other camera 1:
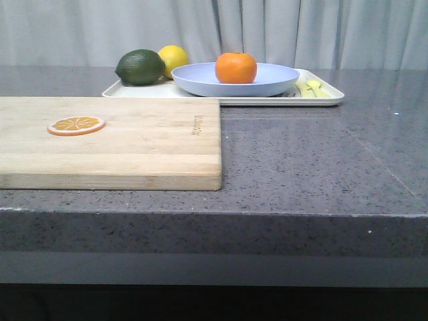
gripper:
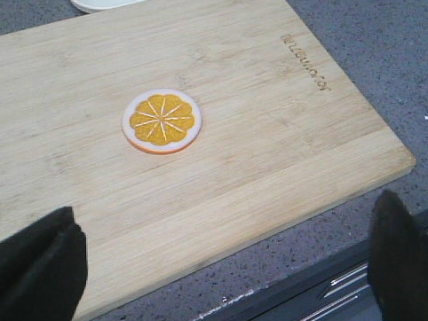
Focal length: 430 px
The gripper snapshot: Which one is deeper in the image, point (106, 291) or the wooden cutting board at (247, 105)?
The wooden cutting board at (247, 105) is deeper.

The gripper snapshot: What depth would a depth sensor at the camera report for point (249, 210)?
I'd estimate 28.7 cm.

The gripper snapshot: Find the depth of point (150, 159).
Roughly 30.4 cm.

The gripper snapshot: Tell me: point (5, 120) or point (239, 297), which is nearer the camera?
Point (239, 297) is nearer the lens.

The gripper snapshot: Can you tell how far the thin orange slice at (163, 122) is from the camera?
31.7 cm from the camera.

